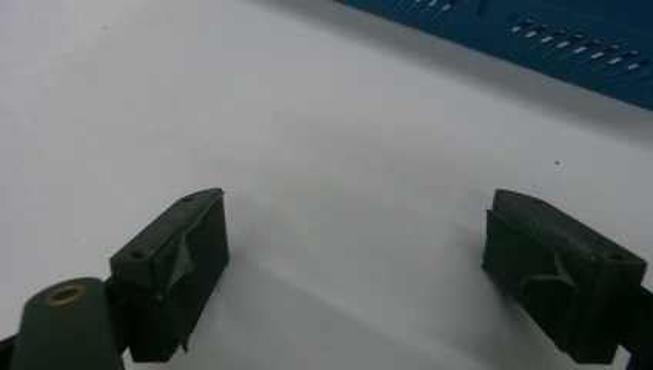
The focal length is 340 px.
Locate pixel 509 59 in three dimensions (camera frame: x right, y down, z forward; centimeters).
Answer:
(8.3, -5.8, 15.1)

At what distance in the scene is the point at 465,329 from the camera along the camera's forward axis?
97 mm

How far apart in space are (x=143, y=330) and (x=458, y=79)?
147 millimetres

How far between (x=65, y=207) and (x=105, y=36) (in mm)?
95

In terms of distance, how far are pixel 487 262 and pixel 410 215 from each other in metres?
0.03

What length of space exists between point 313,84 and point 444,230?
0.267ft

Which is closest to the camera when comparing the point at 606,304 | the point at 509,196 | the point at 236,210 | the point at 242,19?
the point at 606,304

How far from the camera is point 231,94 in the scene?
0.14 m

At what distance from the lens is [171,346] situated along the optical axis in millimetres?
66

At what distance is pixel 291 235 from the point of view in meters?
0.11

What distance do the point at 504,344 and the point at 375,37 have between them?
13.8 cm

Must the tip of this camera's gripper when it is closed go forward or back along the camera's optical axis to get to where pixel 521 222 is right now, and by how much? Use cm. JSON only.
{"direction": "back", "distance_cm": 3.3}

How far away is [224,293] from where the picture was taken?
0.332 feet

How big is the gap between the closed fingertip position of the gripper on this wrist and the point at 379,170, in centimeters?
2.1

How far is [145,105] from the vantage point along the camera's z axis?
13.7 centimetres

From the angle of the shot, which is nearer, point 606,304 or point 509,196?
point 606,304

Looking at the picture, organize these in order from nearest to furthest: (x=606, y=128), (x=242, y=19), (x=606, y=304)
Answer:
1. (x=606, y=304)
2. (x=606, y=128)
3. (x=242, y=19)

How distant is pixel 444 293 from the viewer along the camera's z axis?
0.333 ft

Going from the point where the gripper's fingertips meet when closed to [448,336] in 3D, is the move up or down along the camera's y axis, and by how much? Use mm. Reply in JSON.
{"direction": "down", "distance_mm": 35}

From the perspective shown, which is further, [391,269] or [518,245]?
[391,269]

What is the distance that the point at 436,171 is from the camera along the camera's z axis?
12.3 cm

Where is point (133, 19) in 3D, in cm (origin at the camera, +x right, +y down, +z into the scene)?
(-9.8, -8.5, 16.8)

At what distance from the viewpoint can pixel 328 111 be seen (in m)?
0.14

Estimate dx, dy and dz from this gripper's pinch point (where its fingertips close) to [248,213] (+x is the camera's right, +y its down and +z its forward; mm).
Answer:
(-35, 1, 1)

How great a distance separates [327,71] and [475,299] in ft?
0.35

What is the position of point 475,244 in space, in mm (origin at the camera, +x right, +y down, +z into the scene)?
(49, 19, 109)
